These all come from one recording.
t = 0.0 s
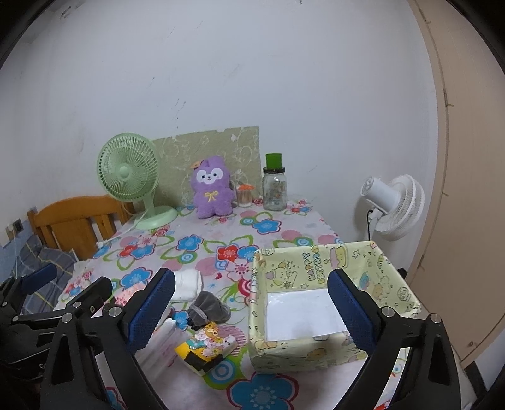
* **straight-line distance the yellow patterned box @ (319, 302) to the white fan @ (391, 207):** 58 cm
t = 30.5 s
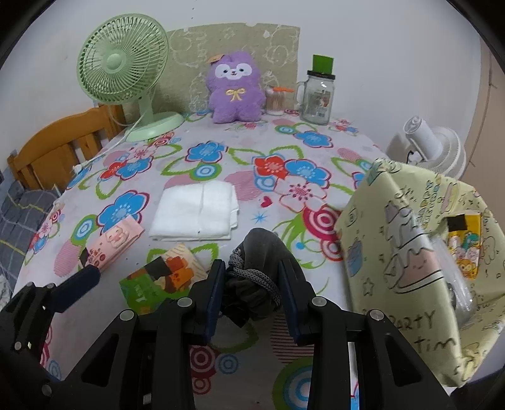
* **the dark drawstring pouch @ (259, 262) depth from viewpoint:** 12 cm
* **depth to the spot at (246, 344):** 12 cm
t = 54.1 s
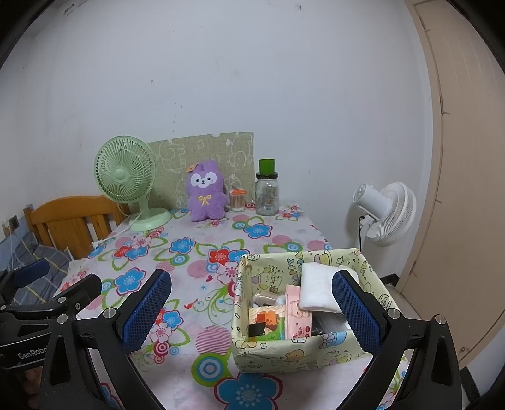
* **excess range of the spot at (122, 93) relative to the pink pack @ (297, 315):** 32 cm
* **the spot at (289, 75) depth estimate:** 59 cm
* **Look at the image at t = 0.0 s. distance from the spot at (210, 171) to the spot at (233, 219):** 19 cm
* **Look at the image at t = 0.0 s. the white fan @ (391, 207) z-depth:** 62 cm
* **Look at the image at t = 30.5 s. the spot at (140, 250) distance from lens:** 18 cm
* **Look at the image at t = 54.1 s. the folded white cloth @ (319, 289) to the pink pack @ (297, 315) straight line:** 4 cm
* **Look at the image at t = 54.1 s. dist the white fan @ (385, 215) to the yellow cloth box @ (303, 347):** 70 cm
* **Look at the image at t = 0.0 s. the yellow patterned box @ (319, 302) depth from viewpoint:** 28 cm
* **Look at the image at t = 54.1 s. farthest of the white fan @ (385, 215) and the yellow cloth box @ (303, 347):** the white fan
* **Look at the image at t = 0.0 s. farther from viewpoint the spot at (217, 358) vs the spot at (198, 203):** the spot at (198, 203)
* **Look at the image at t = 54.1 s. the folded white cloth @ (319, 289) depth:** 22 cm
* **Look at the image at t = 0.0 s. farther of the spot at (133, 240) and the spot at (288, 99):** the spot at (288, 99)
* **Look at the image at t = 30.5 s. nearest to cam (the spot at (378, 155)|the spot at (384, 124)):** the spot at (378, 155)
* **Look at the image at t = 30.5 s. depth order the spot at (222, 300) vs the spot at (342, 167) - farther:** the spot at (342, 167)
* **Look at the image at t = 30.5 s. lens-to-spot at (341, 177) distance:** 27 cm
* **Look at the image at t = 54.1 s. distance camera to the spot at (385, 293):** 19 cm
